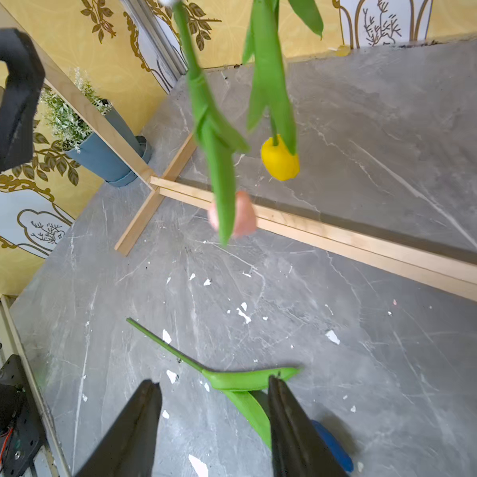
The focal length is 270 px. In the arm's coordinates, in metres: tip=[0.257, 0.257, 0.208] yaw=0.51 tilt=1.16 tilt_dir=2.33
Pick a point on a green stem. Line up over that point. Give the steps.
Green stem: at (146, 332)
Going straight down, the gripper lands at: (318, 429)
Gap right in the picture ≈ -0.209 m
Gap up in the picture ≈ 0.110 m
Picture right, in the arm's axes = (cos(yaw), sin(yaw)) = (cos(0.51), sin(0.51)) = (0.873, 0.488)
Picture up, in the arm's axes = (-sin(yaw), cos(yaw)) = (-0.488, 0.873)
Move = gap right · picture right + gap up · picture up = -0.209 · (0.873, 0.488) + 0.110 · (-0.488, 0.873) = (-0.236, -0.006) m
Target = tip + move = (0.257, 0.257) + (-0.236, -0.006) = (0.021, 0.251) m
Distance to move = √((-0.236)² + (-0.006)²) = 0.236 m
Lined up before moving (within 0.02 m)? 0.236 ≥ 0.02, so no
